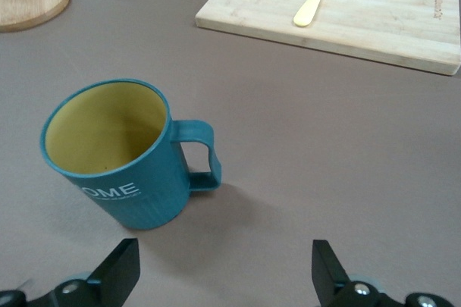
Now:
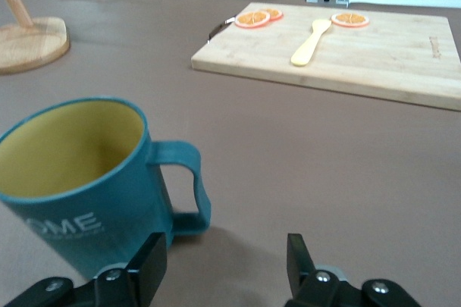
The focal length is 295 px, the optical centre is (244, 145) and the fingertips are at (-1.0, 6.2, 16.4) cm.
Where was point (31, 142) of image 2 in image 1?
[70, 121]
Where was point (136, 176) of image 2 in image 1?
[163, 153]
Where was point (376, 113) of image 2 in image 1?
[371, 77]
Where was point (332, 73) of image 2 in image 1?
[333, 34]
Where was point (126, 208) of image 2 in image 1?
[156, 177]
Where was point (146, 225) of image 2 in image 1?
[170, 187]
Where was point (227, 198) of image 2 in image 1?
[234, 158]
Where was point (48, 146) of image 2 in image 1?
[84, 123]
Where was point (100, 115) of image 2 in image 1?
[125, 95]
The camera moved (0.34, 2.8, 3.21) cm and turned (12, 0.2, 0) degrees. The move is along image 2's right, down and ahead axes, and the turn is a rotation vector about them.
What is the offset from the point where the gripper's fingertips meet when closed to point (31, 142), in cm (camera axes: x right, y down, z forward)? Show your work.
Same point in image 1: (70, 121)
Lens distortion: small
Without the rotation = (70, 121) rotated by (-12, -0.2, 0) degrees = (68, 183)
Parallax in y = 183 − 142 = 41 px
Pixels from centre = 183 − 145 = 38 px
Depth = (focal length × move down − pixels from centre × move ahead) ÷ parallax = (295 × 2.8 − 38 × 3.21) ÷ 41 = (826 − 121.98) ÷ 41 = 704.02 ÷ 41 = 17.2 cm
Right of the camera ≈ -12.6 cm
Down from the camera ≈ -0.2 cm
Offset = (right, down, depth) − fingertips = (-12.6, -0.2, 17.2) − (-1.0, 6.2, 16.4) = (-11.6, -6.4, 0.8) cm
If I closed now, would that point be between the fingertips? no
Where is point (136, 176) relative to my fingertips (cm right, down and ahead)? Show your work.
Same point in image 1: (163, 153)
Lens distortion: small
Without the rotation = (163, 153) rotated by (-12, -0.2, 0) degrees = (160, 216)
Parallax in y = 216 − 176 = 40 px
Pixels from centre = 216 − 145 = 71 px
Depth = (focal length × move down − pixels from centre × move ahead) ÷ parallax = (295 × 2.8 − 71 × 3.21) ÷ 40 = (826 − 227.91) ÷ 40 = 598.09 ÷ 40 = 15.0 cm
Right of the camera = (x − centre x) × depth ÷ focal length = (136 − 244) × 15.0 ÷ 295 = -5.5 cm
Down from the camera = (y − centre y) × depth ÷ focal length = (176 − 145) × 15.0 ÷ 295 = 1.6 cm
Offset = (right, down, depth) − fingertips = (-5.5, 1.6, 15.0) − (-1.0, 6.2, 16.4) = (-4.5, -4.6, -1.4) cm
If I closed now, would that point be between the fingertips? no
